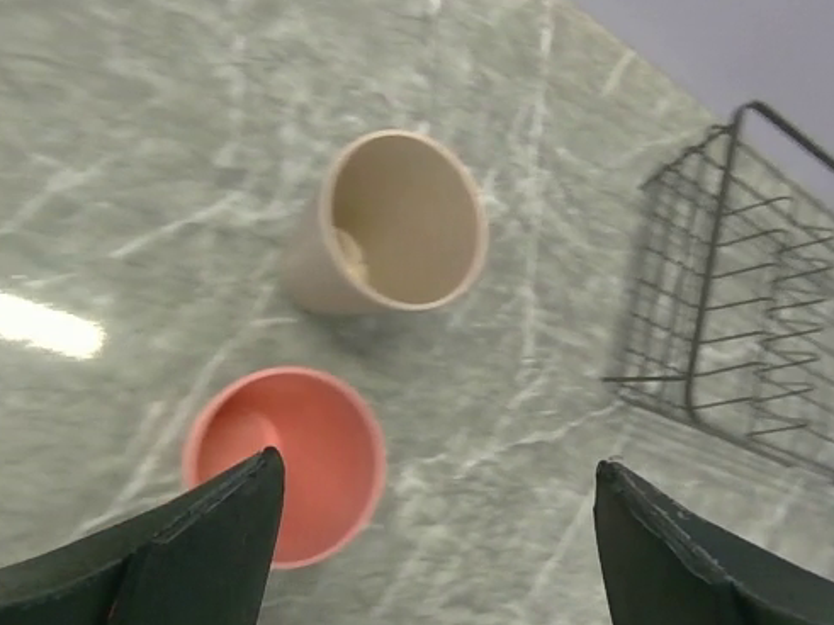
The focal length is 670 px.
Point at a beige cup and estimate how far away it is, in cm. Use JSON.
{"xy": [400, 235], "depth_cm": 38.9}
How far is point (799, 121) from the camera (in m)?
0.619
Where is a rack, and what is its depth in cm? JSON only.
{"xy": [790, 345], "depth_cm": 68.8}
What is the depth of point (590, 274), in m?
0.548
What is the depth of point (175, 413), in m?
0.383
